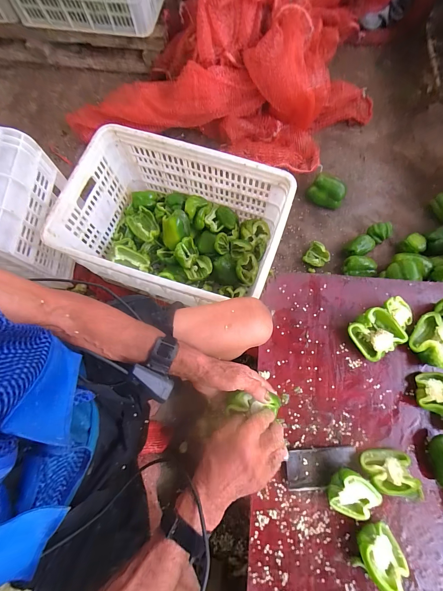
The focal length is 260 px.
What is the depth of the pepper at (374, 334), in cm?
49.8
